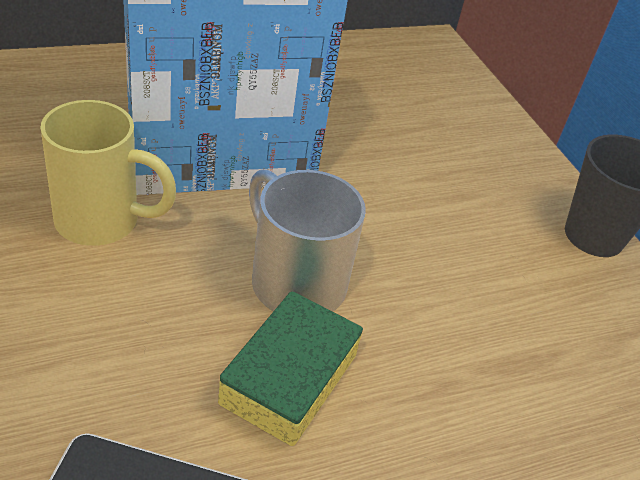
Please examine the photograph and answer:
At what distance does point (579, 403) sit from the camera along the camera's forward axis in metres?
0.578

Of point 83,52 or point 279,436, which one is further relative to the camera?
point 83,52

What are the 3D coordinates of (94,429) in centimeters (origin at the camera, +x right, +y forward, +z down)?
(-14.8, 50.9, 12.5)

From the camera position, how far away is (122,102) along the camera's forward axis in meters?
0.773

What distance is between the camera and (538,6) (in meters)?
2.979

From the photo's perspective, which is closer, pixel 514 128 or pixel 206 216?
pixel 206 216

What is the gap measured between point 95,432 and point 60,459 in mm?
30

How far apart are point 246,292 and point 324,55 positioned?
20.0 cm

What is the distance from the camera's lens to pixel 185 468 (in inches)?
19.24

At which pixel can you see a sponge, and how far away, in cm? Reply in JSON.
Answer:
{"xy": [289, 367], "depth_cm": 52.5}

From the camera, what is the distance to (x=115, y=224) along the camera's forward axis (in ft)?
2.039

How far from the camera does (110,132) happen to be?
626 mm

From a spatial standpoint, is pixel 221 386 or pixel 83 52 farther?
pixel 83 52

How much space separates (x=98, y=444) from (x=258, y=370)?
0.112m

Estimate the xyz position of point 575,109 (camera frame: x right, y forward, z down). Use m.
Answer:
(0.397, 1.202, -0.203)

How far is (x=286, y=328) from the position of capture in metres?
0.549

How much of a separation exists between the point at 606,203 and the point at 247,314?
317 millimetres

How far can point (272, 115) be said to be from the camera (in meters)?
0.652

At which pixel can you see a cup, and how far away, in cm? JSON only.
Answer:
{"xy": [606, 199], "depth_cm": 65.3}
